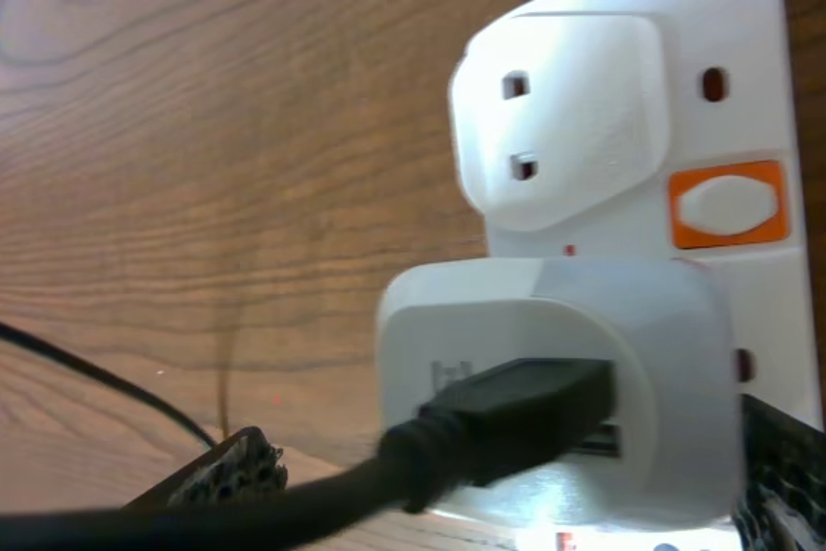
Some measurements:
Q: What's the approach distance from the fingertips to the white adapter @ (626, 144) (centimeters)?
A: 3.0 cm
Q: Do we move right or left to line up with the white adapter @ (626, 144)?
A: right
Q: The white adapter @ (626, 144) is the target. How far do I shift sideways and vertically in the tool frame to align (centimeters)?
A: 2.9 cm right, 5.3 cm up
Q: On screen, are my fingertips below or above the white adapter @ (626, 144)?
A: below
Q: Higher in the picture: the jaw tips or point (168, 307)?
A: point (168, 307)
